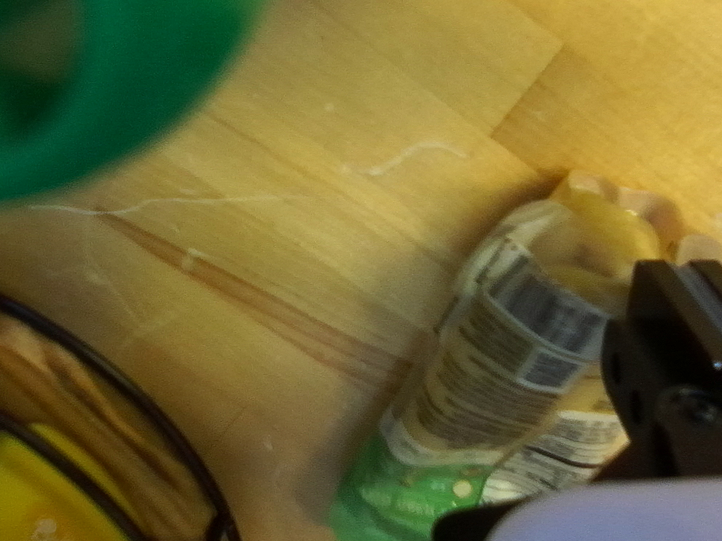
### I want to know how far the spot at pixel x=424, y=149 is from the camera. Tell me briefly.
Depth: 7.7 in.

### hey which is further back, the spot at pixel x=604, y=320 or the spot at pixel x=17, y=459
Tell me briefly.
The spot at pixel x=17, y=459.

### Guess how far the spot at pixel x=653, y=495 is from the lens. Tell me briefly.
Around 3.2 in.

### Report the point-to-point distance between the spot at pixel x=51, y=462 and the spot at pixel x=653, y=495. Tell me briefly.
Roughly 6.7 in.

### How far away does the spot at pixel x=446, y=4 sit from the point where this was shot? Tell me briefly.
7.0 in or so.

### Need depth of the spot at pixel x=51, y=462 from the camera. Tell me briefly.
8.0 in, roughly.

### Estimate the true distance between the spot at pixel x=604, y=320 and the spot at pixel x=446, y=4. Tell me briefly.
Straight line: 3.2 in.

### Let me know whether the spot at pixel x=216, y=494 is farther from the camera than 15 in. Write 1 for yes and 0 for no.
0

